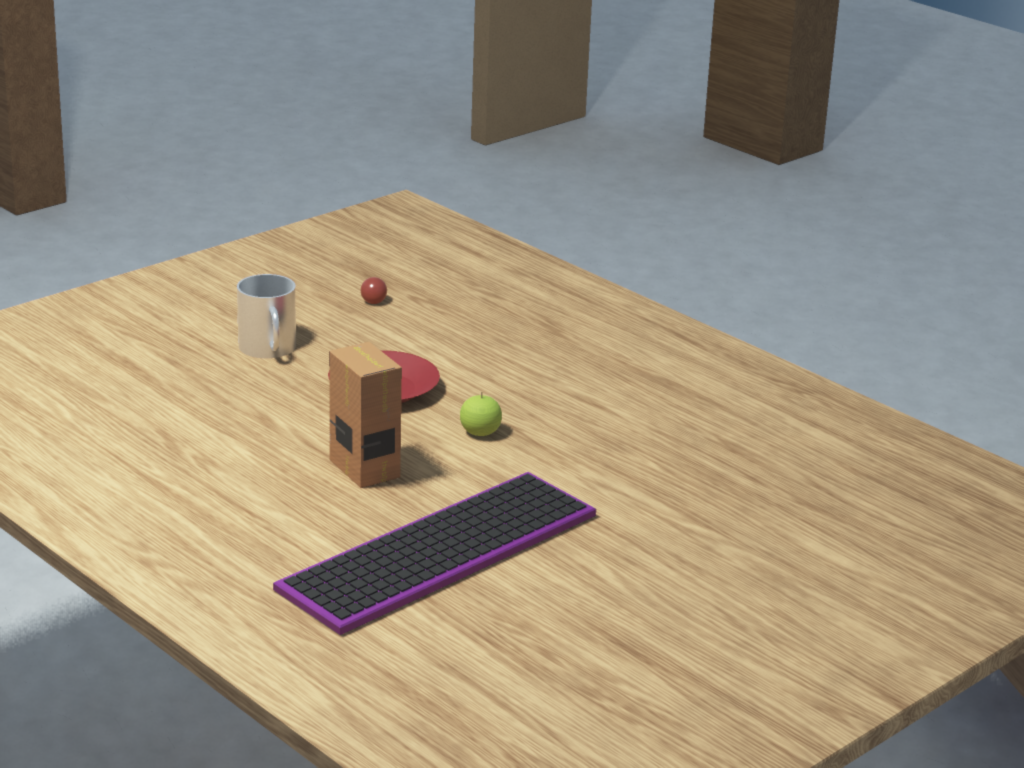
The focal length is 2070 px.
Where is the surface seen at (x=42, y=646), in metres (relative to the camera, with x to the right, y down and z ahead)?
(-0.855, 0.478, 3.777)

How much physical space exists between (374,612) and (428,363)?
65.5 cm

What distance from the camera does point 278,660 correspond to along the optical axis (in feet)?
7.920

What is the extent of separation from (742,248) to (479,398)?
276.1 cm

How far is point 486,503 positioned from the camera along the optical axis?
8.929 ft

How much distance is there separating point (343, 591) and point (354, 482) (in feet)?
0.972

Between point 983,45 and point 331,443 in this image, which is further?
point 983,45

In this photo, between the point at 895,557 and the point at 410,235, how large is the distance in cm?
121.2

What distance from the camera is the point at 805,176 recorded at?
6.057 m

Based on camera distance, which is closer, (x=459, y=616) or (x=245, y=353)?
(x=459, y=616)

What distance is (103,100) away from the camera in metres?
6.422

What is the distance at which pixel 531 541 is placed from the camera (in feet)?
8.715

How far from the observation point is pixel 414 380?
3.057 m

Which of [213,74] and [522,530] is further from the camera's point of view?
[213,74]

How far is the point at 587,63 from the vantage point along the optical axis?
6364 millimetres

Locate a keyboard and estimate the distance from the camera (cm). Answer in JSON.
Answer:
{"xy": [432, 552], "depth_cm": 260.7}

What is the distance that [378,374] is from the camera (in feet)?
8.911

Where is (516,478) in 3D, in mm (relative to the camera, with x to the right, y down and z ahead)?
(6, 127, 2784)

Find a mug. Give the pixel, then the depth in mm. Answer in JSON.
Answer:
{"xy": [266, 316], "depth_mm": 3086}
